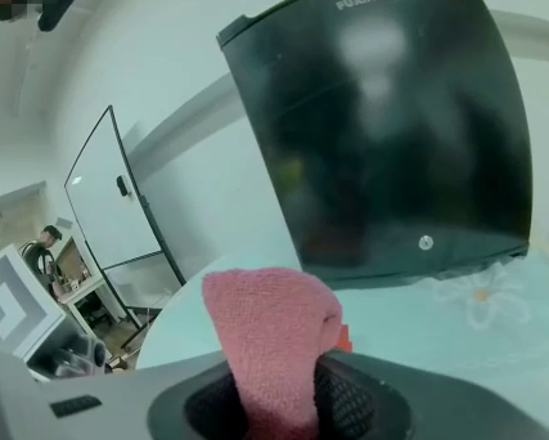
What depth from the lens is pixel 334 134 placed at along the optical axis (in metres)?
0.239

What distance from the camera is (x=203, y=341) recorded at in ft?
0.965

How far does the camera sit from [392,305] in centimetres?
23.2

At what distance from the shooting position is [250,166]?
972 mm

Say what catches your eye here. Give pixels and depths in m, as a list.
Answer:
- pink cloth (270, 336): 0.069 m

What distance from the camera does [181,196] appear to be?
1184 millimetres

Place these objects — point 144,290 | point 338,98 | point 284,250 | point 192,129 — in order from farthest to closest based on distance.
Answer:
point 144,290, point 192,129, point 284,250, point 338,98

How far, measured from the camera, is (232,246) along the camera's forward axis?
1.151 m

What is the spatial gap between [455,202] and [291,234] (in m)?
0.244

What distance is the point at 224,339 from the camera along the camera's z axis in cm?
7.0

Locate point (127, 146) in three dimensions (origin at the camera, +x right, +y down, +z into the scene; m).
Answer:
(-0.913, -0.490, 1.048)

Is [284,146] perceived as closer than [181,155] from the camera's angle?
Yes

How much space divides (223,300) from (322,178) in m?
0.225

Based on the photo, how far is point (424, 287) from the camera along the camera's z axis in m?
0.233

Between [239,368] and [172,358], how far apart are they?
12.60 inches

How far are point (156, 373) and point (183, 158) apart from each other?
1.233m

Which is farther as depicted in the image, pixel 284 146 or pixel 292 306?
pixel 284 146

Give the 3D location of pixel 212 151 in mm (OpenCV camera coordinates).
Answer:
(-332, -377, 1022)
